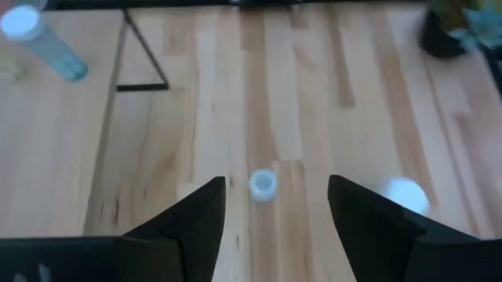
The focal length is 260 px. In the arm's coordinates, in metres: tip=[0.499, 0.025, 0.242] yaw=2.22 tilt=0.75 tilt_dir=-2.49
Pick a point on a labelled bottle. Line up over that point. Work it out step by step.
Labelled bottle: pixel (25, 28)
Going straight down, the gripper lands at: (263, 230)
Gap right in the picture ≈ -0.175 m
Gap up in the picture ≈ 0.122 m
Picture right, in the arm's axes = (cos(yaw), sin(yaw)) = (cos(2.22), sin(2.22)) = (-0.605, 0.797)
Picture up, in the arm's axes = (-sin(yaw), cos(yaw)) = (-0.797, -0.605)
Move = gap right * picture right + gap up * picture up = -0.175 * (-0.605, 0.797) + 0.122 * (-0.797, -0.605) = (0.009, -0.213) m
New position = tip + move = (0.499, 0.025) + (0.009, -0.213) = (0.508, -0.188) m
Distance to move = sqrt(0.009^2 + (-0.213)^2) = 0.213 m
Lined up already (within 0.02 m)? 0.213 >= 0.02, so no
